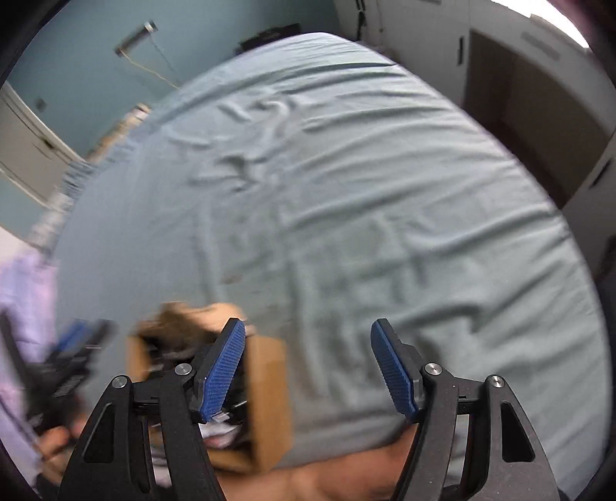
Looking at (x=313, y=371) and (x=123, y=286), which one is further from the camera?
(x=123, y=286)

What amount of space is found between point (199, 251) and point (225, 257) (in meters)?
0.050

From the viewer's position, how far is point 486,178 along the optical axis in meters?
0.240

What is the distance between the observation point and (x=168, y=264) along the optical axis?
32.2cm

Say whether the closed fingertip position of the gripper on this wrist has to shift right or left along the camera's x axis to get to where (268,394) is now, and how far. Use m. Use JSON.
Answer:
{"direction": "left", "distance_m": 0.035}

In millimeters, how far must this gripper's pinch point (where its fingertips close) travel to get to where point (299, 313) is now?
123

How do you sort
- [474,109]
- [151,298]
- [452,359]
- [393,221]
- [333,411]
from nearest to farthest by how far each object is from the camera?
[452,359] → [333,411] → [393,221] → [151,298] → [474,109]

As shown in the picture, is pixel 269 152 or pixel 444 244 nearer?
pixel 444 244

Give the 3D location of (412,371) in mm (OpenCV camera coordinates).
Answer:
(38, 40, 74)

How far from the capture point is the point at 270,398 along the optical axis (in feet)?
0.580

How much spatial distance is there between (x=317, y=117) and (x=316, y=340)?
1.147 feet

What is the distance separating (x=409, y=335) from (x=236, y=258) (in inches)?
8.77

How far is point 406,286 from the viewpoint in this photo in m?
0.226

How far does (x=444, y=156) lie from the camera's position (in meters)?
0.269

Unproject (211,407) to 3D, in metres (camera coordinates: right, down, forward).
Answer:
(-0.035, 0.052, 0.068)

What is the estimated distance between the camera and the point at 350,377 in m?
0.214

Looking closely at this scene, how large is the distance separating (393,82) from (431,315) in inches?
17.64

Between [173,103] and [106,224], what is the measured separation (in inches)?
19.97

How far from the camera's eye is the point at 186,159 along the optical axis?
1.351ft

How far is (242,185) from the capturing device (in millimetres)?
336

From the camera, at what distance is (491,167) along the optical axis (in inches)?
9.55

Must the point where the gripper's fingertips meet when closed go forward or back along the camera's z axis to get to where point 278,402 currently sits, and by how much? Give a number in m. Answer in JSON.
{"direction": "forward", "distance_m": 0.059}

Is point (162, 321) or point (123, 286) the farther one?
point (123, 286)

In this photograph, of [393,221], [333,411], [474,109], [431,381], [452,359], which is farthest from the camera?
[474,109]

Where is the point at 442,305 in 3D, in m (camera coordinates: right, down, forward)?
(0.133, 0.044, 0.206)

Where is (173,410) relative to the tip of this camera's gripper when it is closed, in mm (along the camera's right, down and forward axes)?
(-43, 10, -75)

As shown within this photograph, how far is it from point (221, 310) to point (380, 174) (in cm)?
24.6
